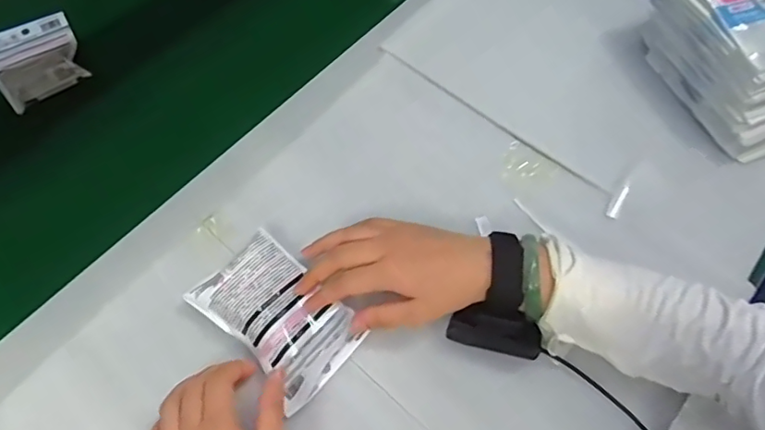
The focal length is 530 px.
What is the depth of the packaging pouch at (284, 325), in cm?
44.6
